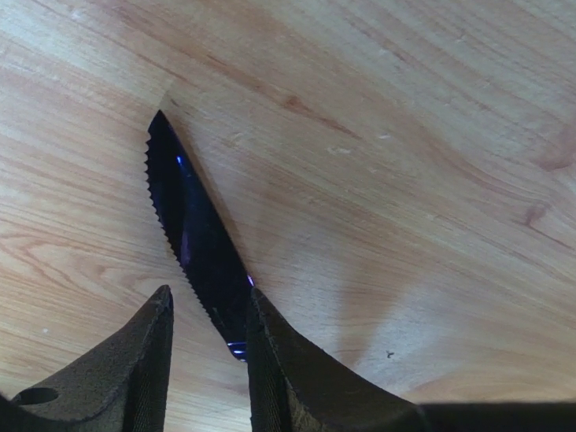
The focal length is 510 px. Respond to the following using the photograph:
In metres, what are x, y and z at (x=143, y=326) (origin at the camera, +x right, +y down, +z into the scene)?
(-0.031, 0.024, 0.105)

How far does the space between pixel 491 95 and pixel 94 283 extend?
12.2 centimetres

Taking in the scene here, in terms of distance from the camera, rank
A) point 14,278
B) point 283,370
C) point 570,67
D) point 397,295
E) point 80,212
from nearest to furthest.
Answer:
point 283,370
point 570,67
point 80,212
point 14,278
point 397,295

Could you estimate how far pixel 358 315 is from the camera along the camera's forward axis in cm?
18.2

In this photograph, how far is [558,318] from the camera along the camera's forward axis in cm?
19.2

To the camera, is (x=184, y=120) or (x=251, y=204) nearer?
(x=184, y=120)

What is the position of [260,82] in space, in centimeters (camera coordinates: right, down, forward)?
(-0.6, -2.7, 10.5)

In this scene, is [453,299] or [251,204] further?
[453,299]

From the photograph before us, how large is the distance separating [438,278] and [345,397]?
0.100m

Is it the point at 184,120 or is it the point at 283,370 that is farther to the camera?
the point at 184,120

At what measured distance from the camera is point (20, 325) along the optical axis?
0.175 meters

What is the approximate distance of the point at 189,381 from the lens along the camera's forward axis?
0.722 feet

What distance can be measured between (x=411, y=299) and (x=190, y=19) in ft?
0.394

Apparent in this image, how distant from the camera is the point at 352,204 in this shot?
0.137m

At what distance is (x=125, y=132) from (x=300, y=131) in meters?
0.039

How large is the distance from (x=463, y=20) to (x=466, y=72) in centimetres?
1.2

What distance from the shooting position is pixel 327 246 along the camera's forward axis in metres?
0.151

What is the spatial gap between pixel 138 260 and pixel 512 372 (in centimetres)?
16.8

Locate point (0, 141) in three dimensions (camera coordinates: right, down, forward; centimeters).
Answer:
(-6.6, -1.7, 11.0)

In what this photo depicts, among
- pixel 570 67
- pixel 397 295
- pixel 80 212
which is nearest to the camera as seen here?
pixel 570 67

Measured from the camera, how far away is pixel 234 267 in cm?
15.1

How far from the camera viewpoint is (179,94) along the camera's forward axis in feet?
0.347

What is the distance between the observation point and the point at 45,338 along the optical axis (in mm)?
183
